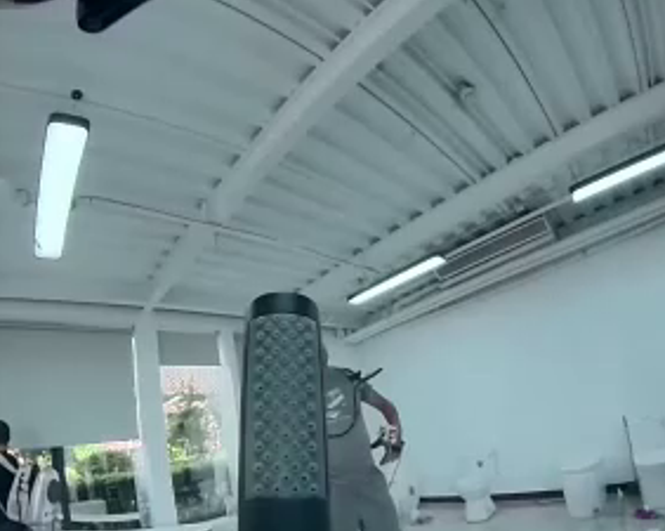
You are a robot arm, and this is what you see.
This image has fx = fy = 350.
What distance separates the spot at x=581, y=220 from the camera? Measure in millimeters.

3791 mm or so.

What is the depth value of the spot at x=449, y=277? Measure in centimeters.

Depth: 407.2 cm.

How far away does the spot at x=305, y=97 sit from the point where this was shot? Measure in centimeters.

It's about 190.2 cm away.

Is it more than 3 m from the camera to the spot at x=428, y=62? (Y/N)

N.

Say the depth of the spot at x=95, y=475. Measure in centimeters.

Depth: 250.6 cm.

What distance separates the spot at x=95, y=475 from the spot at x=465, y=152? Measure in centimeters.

They're about 424.9 cm apart.

